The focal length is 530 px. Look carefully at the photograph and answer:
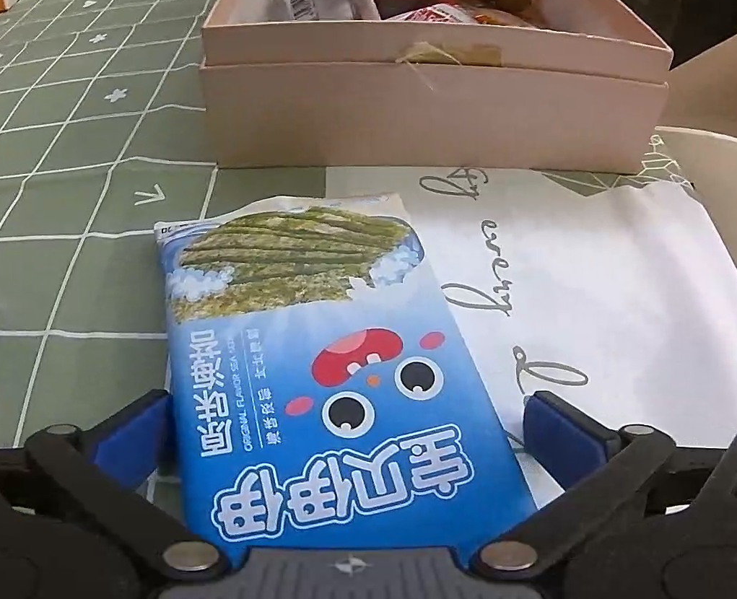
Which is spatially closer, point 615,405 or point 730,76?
point 615,405

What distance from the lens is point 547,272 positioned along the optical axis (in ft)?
0.629

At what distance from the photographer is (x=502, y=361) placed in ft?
0.548

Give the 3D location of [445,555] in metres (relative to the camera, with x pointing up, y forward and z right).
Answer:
(-0.031, 0.060, 0.009)

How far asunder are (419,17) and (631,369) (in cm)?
18.5

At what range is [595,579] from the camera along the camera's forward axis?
0.053 meters

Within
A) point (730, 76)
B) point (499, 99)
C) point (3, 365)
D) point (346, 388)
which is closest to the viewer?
point (346, 388)

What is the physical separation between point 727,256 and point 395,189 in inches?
5.92

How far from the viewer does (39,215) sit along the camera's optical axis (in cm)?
20.4

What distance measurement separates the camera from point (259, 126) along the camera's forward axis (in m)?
0.210

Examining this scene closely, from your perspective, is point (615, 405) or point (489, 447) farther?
point (615, 405)

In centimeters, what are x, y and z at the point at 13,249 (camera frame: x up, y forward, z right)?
(1.9, 19.1, -14.9)

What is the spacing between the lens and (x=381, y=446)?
0.395ft

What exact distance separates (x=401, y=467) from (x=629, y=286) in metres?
0.123

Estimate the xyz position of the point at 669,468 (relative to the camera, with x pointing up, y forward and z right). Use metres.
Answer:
(-0.029, 0.078, 0.051)

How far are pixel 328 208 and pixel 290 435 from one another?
0.229 feet

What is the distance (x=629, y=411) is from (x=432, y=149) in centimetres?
13.2

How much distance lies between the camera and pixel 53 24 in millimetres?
358

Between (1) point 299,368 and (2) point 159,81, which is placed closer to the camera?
(1) point 299,368

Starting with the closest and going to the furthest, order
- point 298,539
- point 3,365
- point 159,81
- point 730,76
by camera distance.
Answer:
point 298,539 < point 3,365 < point 159,81 < point 730,76

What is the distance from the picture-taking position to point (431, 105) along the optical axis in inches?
8.09

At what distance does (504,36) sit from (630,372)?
130mm

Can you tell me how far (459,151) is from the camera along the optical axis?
0.223m
